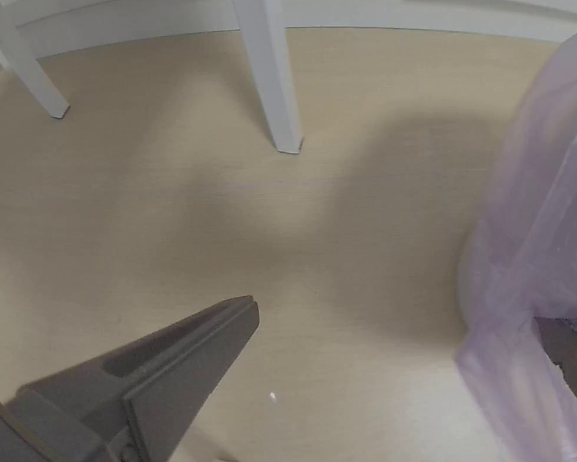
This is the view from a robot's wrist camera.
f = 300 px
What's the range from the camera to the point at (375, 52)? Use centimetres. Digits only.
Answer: 37.5
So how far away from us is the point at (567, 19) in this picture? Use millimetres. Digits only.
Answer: 276
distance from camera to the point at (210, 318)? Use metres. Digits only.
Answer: 0.094
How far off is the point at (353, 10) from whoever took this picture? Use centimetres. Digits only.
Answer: 36.3
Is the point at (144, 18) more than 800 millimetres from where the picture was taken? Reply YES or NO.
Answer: NO
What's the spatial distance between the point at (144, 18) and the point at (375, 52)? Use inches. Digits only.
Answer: 14.3
